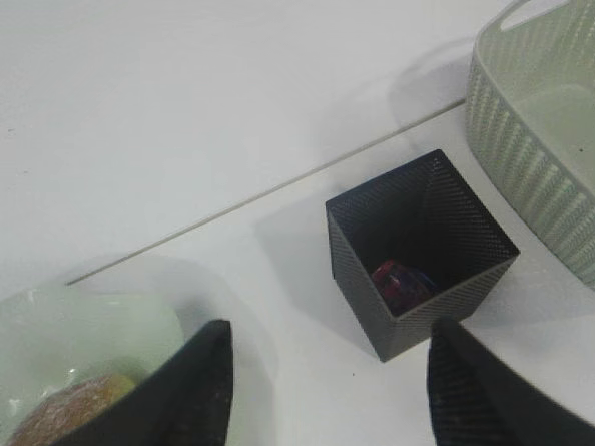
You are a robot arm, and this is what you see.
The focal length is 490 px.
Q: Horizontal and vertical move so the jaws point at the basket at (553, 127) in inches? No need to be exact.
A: 7 inches right; 0 inches up.
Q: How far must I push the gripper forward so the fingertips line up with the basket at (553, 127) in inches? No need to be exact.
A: 12 inches.
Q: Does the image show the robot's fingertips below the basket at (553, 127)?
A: Yes.
